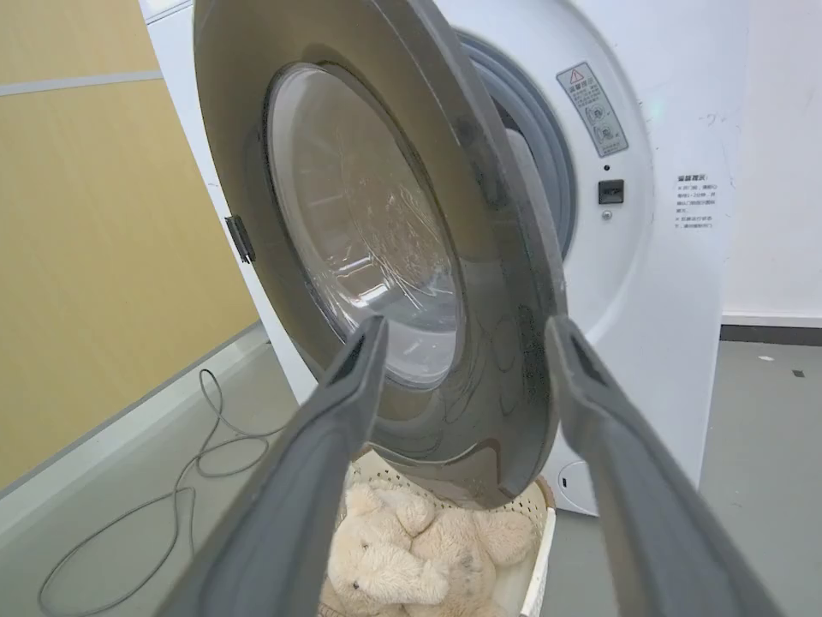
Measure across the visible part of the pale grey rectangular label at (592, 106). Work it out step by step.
Real size ≈ 8.2 cm
Edge pixels: (571, 68), (617, 152)
Size in pixels = sqrt((617 - 571)^2 + (152 - 68)^2) = 96 px
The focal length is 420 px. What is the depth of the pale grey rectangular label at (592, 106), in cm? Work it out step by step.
Depth = focal length * real size / size in pixels = 420 * 8.2 / 96 = 35.9 cm
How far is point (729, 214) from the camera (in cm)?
34.5
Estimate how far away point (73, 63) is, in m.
0.852
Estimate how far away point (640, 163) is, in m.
0.367
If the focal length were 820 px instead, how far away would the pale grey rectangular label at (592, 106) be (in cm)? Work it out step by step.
Depth = focal length * real size / size in pixels = 820 * 8.2 / 96 = 70.0 cm
